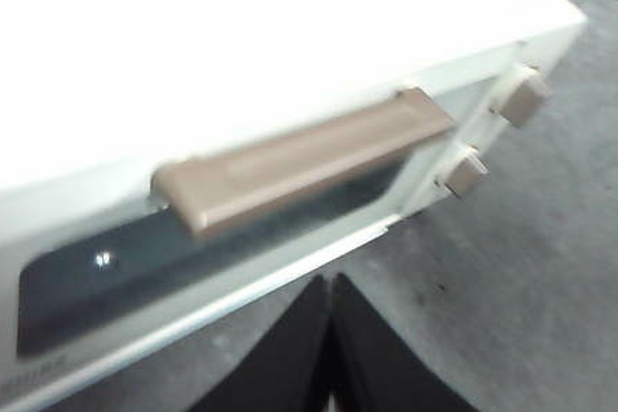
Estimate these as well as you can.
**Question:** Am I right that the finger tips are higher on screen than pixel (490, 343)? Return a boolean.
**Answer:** True.

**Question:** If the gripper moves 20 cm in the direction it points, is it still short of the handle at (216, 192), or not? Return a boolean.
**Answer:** False

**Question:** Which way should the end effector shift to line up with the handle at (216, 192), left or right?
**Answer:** Left, judging by the image.

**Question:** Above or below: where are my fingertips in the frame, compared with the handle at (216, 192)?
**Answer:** The fingertips appear below the handle at (216, 192) in the frame.

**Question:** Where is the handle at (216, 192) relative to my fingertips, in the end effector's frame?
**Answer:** You'd move 4.0 cm left, 2.1 cm down and 9.0 cm forward.

